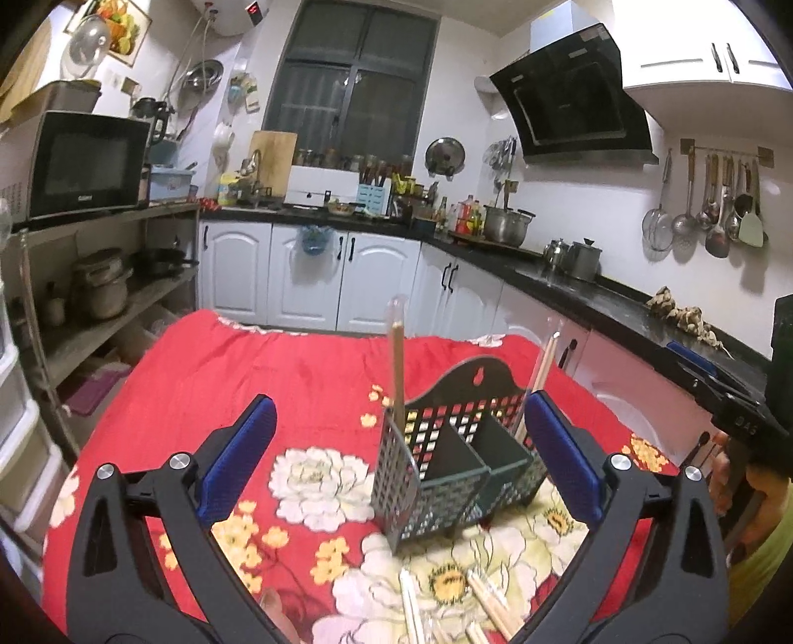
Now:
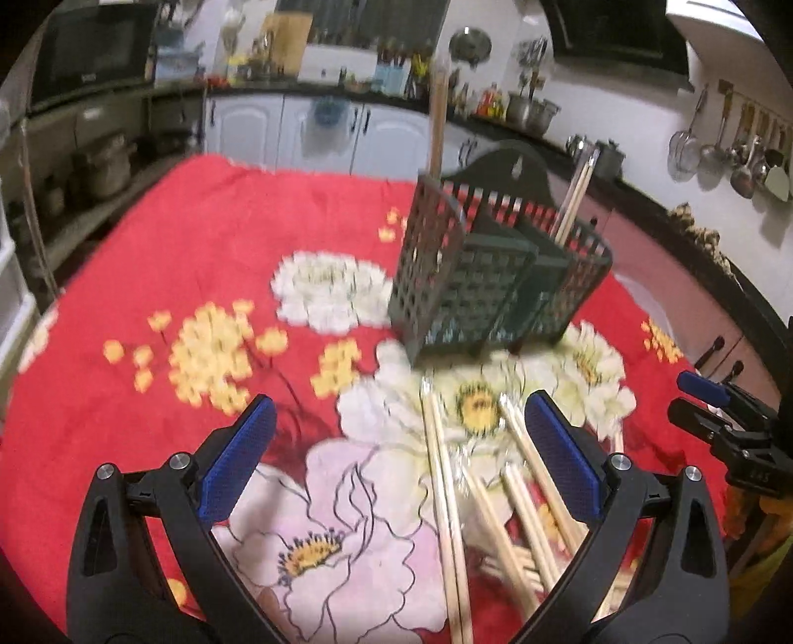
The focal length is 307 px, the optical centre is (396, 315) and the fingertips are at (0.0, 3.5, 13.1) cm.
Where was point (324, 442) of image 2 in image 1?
[324, 617]
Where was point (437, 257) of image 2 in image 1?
[405, 479]
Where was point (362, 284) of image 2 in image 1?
[347, 480]
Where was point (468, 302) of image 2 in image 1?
[438, 504]
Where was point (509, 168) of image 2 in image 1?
[470, 378]
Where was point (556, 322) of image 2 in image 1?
[526, 490]
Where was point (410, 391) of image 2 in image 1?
[390, 577]
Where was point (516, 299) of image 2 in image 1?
[479, 496]
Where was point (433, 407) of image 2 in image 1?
[409, 589]
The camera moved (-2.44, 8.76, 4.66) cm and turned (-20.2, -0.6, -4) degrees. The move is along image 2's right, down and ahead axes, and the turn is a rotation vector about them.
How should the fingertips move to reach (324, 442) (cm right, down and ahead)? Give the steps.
In image 1: (324, 617)
Lens distortion: too large to triangulate
Estimated depth ≈ 16.0 cm
Right of the camera ≈ -4.1 cm
Down from the camera ≈ 7.2 cm
From the fingertips = (right, down, depth) − fingertips = (-4.1, 7.2, 16.0) − (0.0, 3.5, 13.1) = (-4.1, 3.7, 2.9) cm
Is that point where the fingertips would close? no
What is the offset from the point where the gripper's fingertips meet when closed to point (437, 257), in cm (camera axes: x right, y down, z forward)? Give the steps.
In image 1: (405, 479)
Lens distortion: too large to triangulate
Estimated depth ≈ 18.6 cm
Right of the camera = (x − centre x) × depth ÷ focal length = (437 − 396) × 18.6 ÷ 307 = 2.5 cm
Down from the camera = (y − centre y) × depth ÷ focal length = (257 − 315) × 18.6 ÷ 307 = -3.5 cm
From the fingertips = (right, down, depth) − fingertips = (2.5, -3.5, 18.6) − (0.0, 3.5, 13.1) = (2.5, -7.0, 5.5) cm
Is that point where the fingertips would close? no
